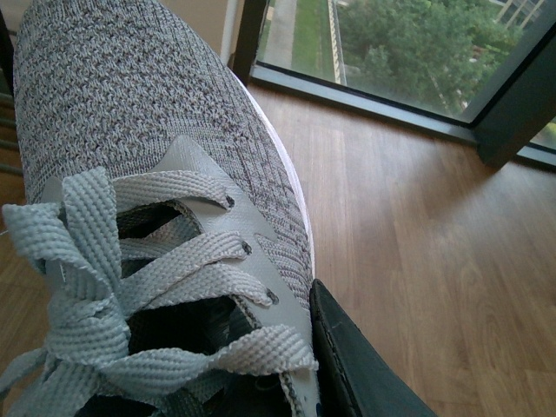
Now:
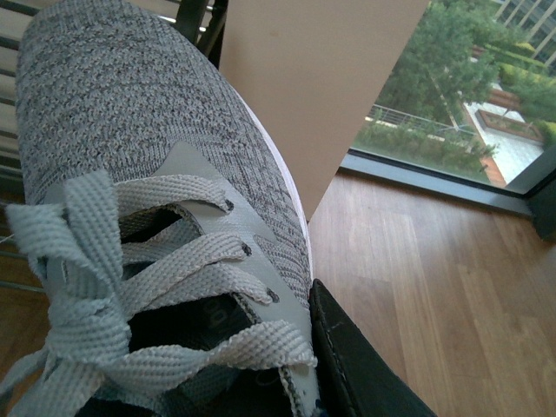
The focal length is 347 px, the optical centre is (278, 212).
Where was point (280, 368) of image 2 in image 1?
on the gripper
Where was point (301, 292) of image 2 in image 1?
on the gripper
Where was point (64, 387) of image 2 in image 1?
on the gripper
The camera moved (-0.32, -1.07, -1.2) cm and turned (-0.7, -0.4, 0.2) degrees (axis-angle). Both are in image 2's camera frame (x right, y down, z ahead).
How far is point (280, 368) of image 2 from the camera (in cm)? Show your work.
Match in image 1: it moves with the camera, so can't triangulate
Depth by eye: about 6.3 cm
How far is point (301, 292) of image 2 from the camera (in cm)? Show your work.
Match in image 1: it moves with the camera, so can't triangulate
Depth by eye: about 8.4 cm
